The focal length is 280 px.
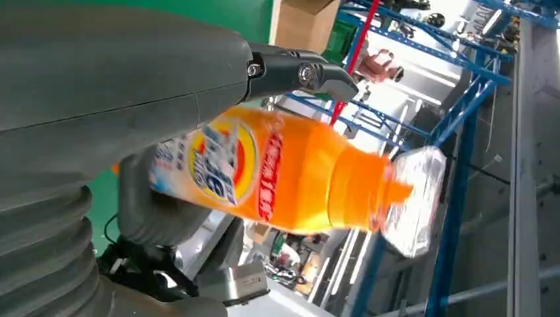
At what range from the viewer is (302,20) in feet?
2.880

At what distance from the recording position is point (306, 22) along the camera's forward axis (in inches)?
34.60

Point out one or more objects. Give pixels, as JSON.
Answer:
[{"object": "bottle", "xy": [284, 173]}]

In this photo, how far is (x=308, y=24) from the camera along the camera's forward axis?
88.1cm

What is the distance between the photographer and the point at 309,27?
2.909ft
